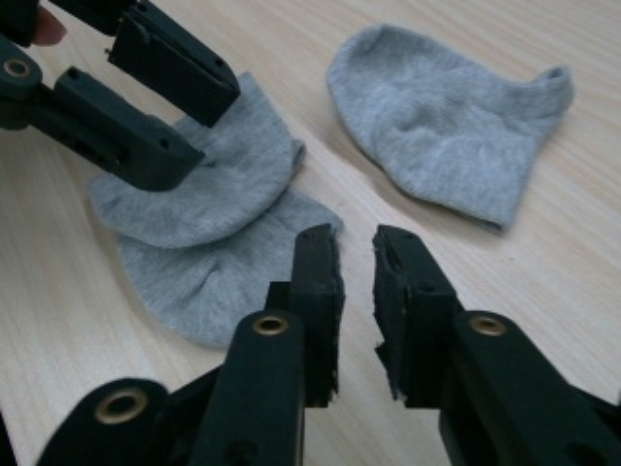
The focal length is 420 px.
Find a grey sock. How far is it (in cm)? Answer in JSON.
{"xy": [451, 125], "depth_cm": 17.2}
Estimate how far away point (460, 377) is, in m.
0.064
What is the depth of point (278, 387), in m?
0.054
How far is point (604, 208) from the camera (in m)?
0.161
